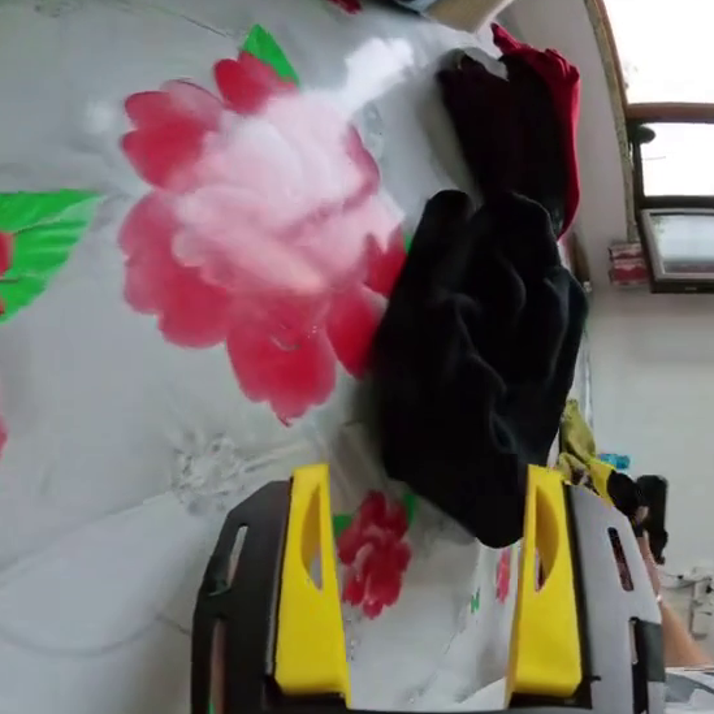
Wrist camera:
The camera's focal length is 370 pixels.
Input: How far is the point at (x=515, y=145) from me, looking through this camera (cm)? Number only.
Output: 47
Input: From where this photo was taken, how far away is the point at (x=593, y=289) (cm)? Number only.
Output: 222
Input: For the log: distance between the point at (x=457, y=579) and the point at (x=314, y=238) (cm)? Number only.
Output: 35
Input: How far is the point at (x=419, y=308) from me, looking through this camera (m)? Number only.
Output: 0.26
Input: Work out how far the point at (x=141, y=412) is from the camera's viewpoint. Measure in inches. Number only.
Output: 5
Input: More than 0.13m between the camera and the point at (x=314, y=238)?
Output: Yes.
